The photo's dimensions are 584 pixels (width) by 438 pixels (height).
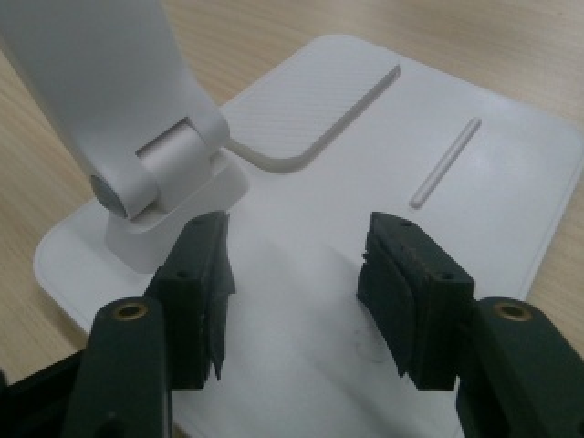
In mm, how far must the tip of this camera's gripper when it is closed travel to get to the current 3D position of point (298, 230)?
11

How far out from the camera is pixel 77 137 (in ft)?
0.287

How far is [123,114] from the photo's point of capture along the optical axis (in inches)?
3.64

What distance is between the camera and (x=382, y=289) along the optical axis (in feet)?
0.279

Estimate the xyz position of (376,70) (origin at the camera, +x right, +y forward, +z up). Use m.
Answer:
(0.035, 0.170, 0.063)

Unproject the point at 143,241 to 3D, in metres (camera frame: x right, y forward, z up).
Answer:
(-0.041, 0.106, -0.006)

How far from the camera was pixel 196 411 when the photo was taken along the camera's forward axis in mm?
90

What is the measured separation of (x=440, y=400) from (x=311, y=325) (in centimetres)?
3.4

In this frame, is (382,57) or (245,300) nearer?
(245,300)

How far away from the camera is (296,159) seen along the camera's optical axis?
0.137 m

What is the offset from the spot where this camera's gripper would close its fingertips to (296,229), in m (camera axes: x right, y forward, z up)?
(0.001, 0.010, 0.003)

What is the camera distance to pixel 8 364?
10.8 cm

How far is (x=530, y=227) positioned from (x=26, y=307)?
0.161 metres

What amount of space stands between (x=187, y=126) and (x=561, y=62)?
21.0cm

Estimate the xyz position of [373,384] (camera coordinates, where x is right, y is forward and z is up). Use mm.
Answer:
(19, 97, -40)

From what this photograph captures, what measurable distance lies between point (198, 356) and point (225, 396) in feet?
0.102

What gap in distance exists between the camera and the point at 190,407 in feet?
0.298

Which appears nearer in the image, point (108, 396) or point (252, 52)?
point (108, 396)

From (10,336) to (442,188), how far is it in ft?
0.475

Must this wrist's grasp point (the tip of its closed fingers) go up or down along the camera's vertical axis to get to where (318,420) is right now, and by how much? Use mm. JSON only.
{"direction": "down", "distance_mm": 40}

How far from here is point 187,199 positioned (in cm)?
11.2

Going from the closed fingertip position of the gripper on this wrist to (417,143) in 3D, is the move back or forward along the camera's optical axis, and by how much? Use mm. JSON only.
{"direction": "forward", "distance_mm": 36}

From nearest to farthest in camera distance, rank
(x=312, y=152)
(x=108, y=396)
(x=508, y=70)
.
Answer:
(x=108, y=396), (x=312, y=152), (x=508, y=70)

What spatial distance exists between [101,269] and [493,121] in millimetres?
151

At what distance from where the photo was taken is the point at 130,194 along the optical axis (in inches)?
3.74

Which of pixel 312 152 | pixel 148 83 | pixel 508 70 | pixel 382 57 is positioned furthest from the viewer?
pixel 508 70

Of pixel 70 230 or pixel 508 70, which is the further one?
pixel 508 70
